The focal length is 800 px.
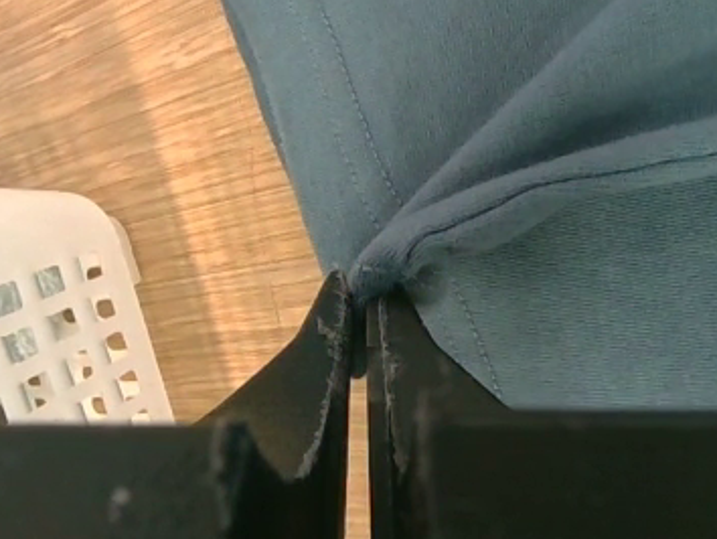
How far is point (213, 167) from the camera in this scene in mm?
195

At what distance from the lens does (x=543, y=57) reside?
143mm

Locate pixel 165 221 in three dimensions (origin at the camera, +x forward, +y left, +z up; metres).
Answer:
(0.210, 0.051, 0.013)

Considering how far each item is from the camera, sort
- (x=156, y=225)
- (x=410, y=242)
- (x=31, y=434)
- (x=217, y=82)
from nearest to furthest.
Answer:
(x=31, y=434) < (x=410, y=242) < (x=217, y=82) < (x=156, y=225)

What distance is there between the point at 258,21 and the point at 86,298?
0.258ft

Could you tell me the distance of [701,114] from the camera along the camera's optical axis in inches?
5.09

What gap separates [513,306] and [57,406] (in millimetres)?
102

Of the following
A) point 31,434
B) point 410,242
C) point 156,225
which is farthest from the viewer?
point 156,225

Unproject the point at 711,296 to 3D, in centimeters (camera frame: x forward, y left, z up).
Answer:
(13.8, -6.2, -0.5)

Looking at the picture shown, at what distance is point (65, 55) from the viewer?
21.2 centimetres

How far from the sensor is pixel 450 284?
16.3 centimetres

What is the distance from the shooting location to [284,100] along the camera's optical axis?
0.568ft

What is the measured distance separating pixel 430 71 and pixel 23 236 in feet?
0.328

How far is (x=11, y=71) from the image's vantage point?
0.226 meters

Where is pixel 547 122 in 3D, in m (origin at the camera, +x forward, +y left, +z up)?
(0.141, -0.034, 0.027)

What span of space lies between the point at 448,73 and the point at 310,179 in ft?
0.132

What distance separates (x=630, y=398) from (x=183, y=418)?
12.8cm

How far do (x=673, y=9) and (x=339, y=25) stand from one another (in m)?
0.067

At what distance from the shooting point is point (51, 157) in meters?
0.227

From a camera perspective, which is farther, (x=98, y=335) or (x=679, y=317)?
(x=98, y=335)

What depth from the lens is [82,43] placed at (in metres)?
0.208

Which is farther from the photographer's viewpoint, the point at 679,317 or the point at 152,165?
the point at 152,165

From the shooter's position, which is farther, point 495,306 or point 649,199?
point 495,306
